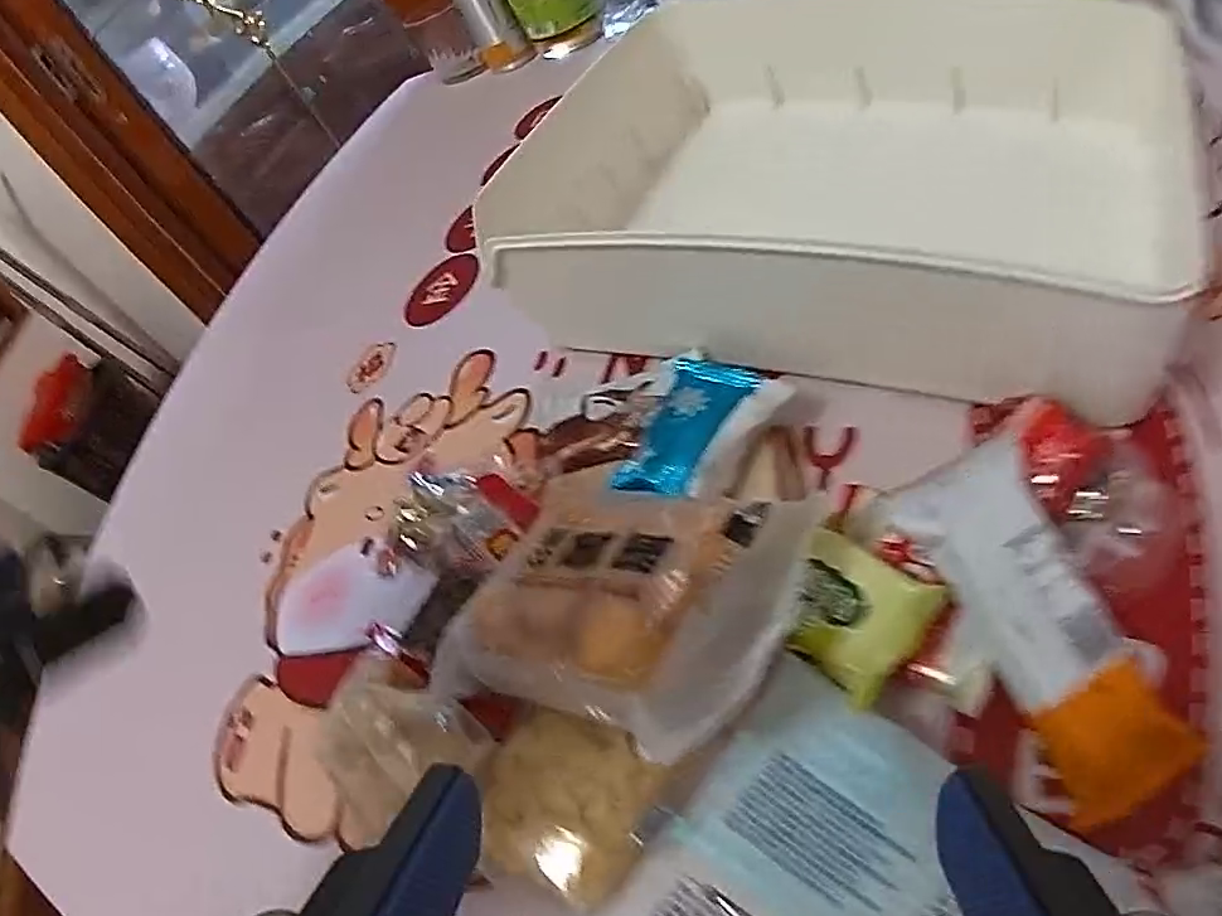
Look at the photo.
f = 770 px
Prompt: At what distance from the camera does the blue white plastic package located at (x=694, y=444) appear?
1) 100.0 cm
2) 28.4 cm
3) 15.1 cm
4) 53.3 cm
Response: 2) 28.4 cm

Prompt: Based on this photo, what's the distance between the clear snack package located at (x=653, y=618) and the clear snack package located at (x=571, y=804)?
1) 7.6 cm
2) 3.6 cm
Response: 1) 7.6 cm

